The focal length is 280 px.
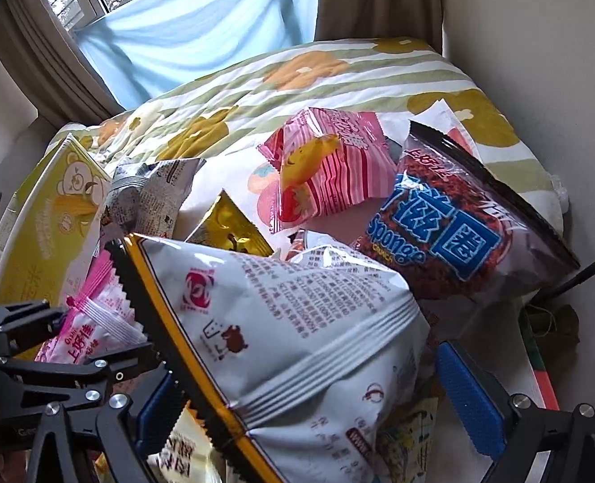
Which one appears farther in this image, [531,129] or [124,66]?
[124,66]

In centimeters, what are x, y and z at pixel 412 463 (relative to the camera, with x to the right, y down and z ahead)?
(5.1, 10.1, 8.6)

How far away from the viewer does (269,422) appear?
5.5 centimetres

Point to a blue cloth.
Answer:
(192,35)

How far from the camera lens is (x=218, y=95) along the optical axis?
2.733 ft

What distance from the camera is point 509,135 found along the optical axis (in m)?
0.409

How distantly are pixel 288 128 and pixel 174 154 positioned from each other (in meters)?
0.607

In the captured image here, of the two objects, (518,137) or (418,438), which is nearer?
(418,438)

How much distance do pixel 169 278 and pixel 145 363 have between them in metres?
0.067

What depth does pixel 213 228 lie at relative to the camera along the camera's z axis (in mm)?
191

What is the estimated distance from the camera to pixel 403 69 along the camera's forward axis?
0.645 meters

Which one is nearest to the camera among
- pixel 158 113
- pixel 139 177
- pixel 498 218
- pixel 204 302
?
pixel 204 302

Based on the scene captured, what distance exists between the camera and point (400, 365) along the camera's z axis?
0.075 metres

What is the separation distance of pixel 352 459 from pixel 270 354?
38 millimetres

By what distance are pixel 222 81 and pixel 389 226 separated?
3.325ft

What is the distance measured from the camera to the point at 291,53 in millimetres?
843

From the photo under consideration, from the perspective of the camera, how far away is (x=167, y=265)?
0.070 metres

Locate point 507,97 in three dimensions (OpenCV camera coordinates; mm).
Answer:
(612, -455, 556)
